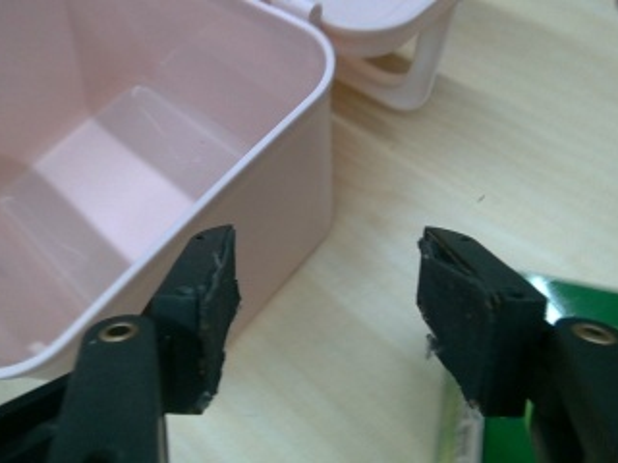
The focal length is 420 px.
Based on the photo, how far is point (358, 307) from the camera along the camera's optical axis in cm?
23.8

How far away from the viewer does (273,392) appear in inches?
8.72

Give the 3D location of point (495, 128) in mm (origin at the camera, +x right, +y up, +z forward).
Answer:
(123, 69, 283)

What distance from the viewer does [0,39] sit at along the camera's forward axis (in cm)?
24.3

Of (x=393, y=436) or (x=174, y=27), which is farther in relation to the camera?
(x=174, y=27)

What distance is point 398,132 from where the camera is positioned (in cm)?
28.8

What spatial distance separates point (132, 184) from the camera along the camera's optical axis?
0.28 metres

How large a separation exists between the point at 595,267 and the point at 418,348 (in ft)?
0.36

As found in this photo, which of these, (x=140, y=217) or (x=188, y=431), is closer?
(x=188, y=431)

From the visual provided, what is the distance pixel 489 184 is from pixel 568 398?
224 mm

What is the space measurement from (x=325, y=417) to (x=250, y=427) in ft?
0.13

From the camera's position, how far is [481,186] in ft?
0.87

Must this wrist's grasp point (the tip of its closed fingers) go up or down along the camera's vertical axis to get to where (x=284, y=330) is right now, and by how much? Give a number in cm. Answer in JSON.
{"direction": "down", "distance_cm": 4.9}

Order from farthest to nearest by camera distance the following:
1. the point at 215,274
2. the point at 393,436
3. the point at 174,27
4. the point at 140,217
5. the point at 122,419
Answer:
the point at 140,217, the point at 174,27, the point at 393,436, the point at 215,274, the point at 122,419

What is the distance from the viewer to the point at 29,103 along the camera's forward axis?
27.5 centimetres

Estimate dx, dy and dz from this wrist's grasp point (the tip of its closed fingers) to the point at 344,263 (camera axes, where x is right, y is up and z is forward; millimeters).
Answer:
(17, -12, 137)

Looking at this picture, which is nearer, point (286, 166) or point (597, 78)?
point (286, 166)

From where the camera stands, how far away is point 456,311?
8.2 cm

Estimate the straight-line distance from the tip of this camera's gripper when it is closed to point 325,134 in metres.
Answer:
0.08

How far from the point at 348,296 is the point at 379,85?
0.480ft

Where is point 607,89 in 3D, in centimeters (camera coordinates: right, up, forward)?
(20.0, 9.6, 28.9)

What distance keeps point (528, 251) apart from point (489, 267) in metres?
0.19

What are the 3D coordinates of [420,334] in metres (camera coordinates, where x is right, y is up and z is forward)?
(0.060, -0.056, 0.229)

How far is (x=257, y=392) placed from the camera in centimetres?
22.2

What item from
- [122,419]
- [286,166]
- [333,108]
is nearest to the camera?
[122,419]

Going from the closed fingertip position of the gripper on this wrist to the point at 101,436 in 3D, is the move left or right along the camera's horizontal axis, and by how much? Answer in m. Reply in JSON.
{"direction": "left", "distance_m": 0.028}

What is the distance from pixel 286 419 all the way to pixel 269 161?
140 mm
